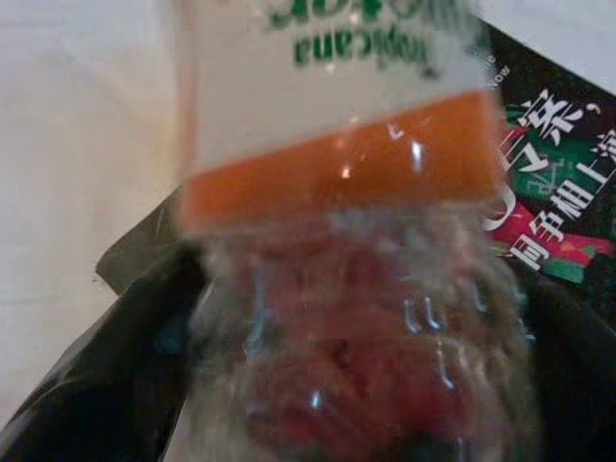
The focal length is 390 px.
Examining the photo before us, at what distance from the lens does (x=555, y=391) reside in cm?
6.8

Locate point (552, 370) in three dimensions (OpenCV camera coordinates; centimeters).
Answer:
(4.2, 2.4, 6.9)

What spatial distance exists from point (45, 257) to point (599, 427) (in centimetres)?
13.4

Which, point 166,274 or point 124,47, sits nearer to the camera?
point 166,274

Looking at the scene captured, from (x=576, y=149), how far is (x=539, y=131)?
0.011 metres

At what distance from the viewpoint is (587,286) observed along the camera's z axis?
4.05 inches

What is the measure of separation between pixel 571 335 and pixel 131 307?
0.245 ft

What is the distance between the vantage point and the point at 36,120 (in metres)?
0.132

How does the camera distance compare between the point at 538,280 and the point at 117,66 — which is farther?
the point at 117,66

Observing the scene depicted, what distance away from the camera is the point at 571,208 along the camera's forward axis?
0.356ft

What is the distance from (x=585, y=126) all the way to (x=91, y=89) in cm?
15.8

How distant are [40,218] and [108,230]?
0.074ft

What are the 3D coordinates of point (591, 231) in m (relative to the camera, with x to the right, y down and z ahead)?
(0.076, 0.000, 0.107)

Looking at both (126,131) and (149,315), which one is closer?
(149,315)

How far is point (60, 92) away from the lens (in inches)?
5.34

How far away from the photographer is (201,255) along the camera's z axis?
3.18 inches

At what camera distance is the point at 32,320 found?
0.107 meters

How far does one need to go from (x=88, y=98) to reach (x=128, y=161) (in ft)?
0.105

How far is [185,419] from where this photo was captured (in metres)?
0.075

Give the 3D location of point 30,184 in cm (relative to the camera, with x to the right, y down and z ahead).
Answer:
(-8.8, -1.5, 12.3)

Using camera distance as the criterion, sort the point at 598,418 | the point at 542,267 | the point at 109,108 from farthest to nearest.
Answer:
the point at 109,108, the point at 542,267, the point at 598,418

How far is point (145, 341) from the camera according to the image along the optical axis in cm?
6.4

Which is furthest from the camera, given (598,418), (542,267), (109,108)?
(109,108)
